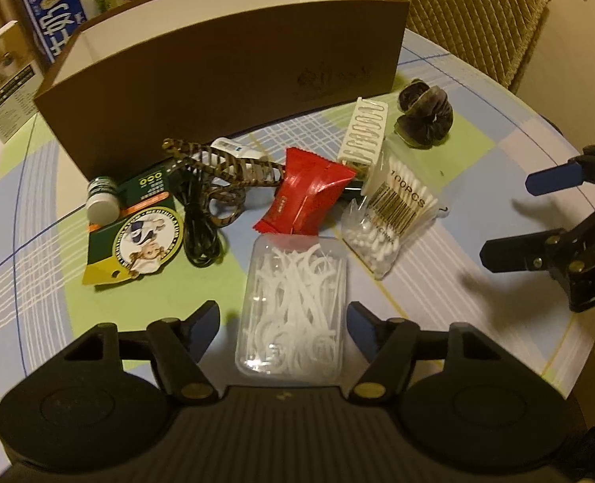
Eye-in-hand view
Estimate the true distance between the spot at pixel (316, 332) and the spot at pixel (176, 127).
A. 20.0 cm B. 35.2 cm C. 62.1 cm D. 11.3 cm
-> A
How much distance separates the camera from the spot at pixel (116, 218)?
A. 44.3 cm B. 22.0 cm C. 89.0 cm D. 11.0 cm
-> B
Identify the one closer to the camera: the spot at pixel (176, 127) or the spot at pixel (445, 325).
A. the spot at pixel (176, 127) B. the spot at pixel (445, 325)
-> B
